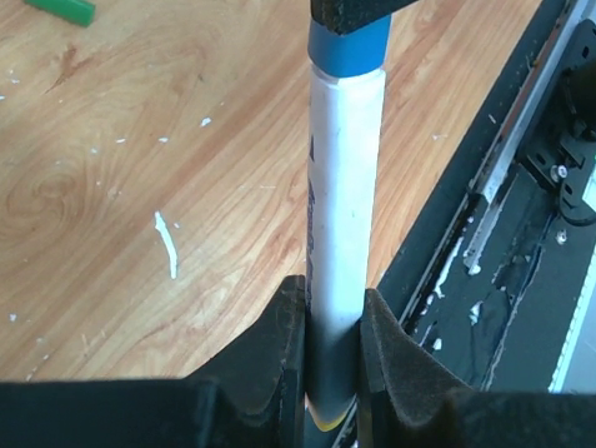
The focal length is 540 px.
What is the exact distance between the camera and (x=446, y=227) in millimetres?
367

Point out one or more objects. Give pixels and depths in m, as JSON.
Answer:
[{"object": "blue pen cap", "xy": [347, 48], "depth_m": 0.077}, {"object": "white pen", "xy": [346, 207], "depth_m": 0.096}]

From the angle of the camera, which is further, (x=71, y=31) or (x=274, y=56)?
(x=274, y=56)

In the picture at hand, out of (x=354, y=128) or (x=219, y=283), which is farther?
(x=219, y=283)

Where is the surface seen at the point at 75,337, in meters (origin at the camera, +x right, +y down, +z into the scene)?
(-0.098, 0.050, 0.245)

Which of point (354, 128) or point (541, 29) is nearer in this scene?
point (354, 128)

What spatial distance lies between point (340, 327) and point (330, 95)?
50 millimetres

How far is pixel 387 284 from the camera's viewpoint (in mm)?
332

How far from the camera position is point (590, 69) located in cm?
41.7

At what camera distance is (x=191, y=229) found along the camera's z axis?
0.919 ft

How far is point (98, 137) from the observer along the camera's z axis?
27.0 cm

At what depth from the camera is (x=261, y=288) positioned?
0.29 metres

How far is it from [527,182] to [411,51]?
136 mm

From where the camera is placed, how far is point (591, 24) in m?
0.49

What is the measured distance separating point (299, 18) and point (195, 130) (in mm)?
110

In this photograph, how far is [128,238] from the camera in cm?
26.5

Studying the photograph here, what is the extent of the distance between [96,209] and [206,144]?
67 millimetres

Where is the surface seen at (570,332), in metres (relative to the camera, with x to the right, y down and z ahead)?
(0.204, 0.081, 0.388)
